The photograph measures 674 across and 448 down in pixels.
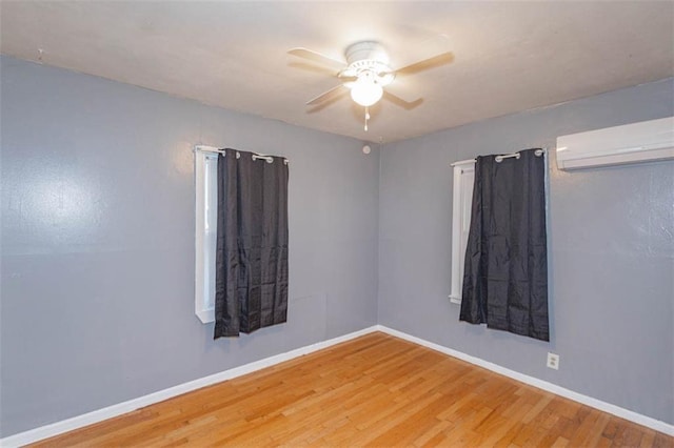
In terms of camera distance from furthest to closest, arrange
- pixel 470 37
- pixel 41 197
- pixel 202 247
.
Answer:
pixel 202 247, pixel 41 197, pixel 470 37

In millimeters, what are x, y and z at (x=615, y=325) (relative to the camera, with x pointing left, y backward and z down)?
(-2078, -2514, 758)

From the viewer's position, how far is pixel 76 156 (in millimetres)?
2270

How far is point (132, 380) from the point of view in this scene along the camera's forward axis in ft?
8.20

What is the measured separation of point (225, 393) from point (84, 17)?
8.73ft

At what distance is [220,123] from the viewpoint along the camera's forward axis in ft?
9.63

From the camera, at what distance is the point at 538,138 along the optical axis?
2902 millimetres

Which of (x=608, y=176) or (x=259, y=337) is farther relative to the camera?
(x=259, y=337)

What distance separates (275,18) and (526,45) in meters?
1.36

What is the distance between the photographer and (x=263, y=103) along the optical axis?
112 inches

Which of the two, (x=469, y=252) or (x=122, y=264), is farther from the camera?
(x=469, y=252)

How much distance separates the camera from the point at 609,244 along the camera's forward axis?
254 cm

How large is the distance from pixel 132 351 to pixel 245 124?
2.07 metres

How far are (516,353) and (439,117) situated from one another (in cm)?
228

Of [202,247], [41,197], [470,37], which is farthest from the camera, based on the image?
[202,247]

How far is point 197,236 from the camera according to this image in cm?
279

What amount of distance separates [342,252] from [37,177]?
273 centimetres

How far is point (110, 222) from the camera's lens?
240cm

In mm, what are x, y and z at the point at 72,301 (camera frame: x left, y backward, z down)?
(1781, -2266, 520)

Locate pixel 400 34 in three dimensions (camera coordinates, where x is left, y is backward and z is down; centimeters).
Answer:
(-33, -176, -99)

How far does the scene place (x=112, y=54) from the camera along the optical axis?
2014mm

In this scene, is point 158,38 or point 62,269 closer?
point 158,38

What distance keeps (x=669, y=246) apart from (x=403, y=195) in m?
2.33
